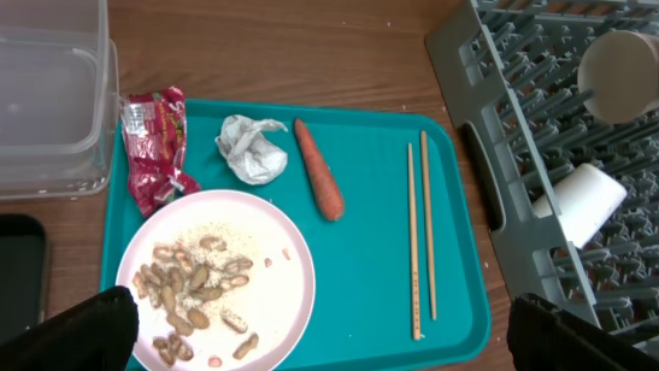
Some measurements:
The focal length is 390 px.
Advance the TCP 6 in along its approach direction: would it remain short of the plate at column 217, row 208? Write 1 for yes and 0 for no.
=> 1
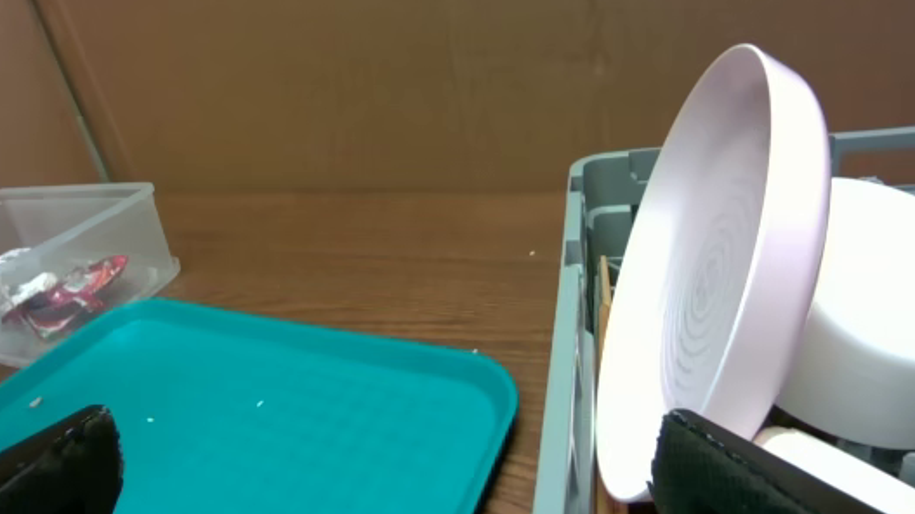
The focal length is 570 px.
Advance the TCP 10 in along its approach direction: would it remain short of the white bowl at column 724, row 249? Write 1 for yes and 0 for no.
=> 0
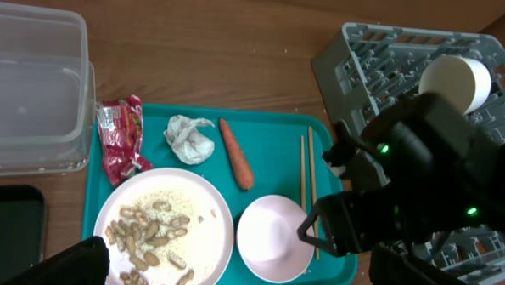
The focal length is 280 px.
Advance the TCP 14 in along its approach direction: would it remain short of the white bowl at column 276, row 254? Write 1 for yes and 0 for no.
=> 0
